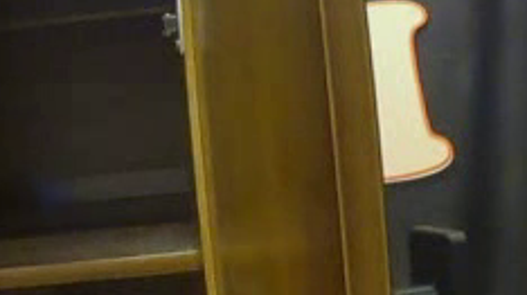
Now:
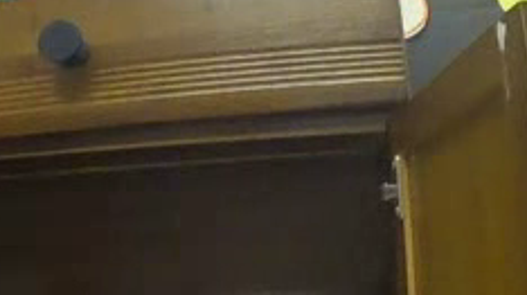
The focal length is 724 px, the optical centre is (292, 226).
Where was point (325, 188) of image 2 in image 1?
[149, 52]
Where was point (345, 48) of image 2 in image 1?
out of view
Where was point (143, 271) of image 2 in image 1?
out of view
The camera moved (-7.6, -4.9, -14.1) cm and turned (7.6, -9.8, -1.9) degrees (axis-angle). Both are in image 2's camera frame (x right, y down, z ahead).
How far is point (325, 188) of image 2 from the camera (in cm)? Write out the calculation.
In image 1: (149, 52)
Lens distortion: too large to triangulate
Estimated depth: about 92.5 cm
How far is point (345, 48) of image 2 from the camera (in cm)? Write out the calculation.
In image 1: out of view, so can't triangulate
Estimated depth: about 59.2 cm
